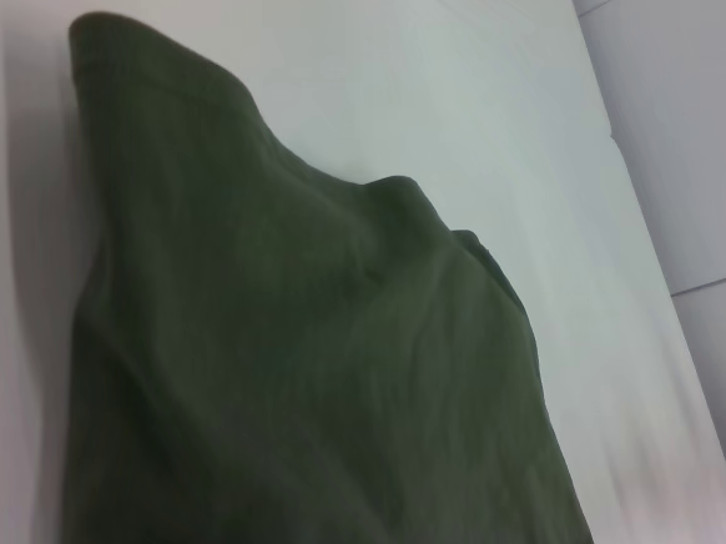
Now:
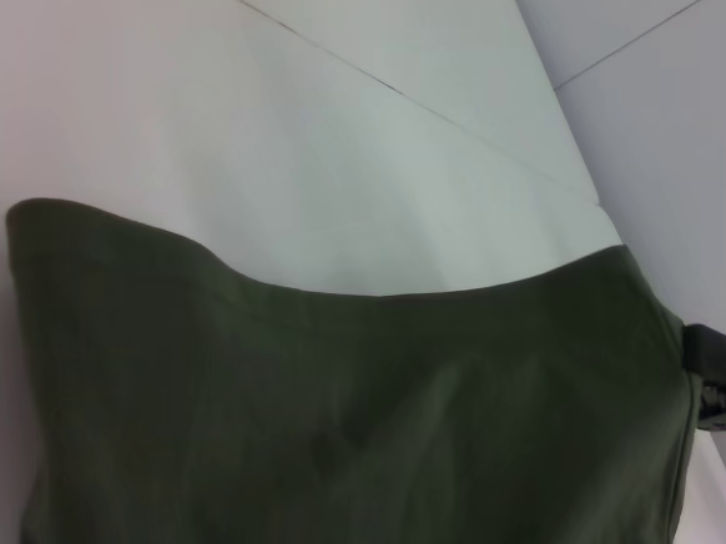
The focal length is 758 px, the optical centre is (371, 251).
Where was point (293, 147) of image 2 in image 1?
[327, 25]
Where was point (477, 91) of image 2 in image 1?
[504, 5]
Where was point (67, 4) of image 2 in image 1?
out of view
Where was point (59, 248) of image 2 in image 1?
[122, 60]
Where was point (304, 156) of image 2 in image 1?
[338, 35]
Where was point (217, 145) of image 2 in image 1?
[257, 8]
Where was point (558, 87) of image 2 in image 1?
[582, 16]
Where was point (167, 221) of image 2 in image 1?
hidden
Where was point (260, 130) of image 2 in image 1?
[297, 2]
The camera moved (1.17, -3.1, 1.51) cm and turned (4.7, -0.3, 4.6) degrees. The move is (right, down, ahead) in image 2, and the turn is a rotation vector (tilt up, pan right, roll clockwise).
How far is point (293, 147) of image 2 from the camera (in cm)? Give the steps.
Same point in image 1: (327, 25)
Lens distortion: small
Corrected for the turn = (327, 25) rotated by (-4.7, 0.3, -4.6) degrees = (317, 95)
Parallax in y = 95 − 147 = -52 px
Pixels from centre = 95 − 251 = -156 px
Depth = (focal length × move down − pixels from centre × move ahead) / parallax = (758 × (-3.1) − (-156) × 1.51) / (-52) = (-2349.8 − (-235.56)) / (-52) = -2114.24 / (-52) = 40.7 cm
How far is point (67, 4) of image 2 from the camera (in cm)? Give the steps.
Same point in image 1: out of view, so can't triangulate
Estimated depth ≈ 31.7 cm
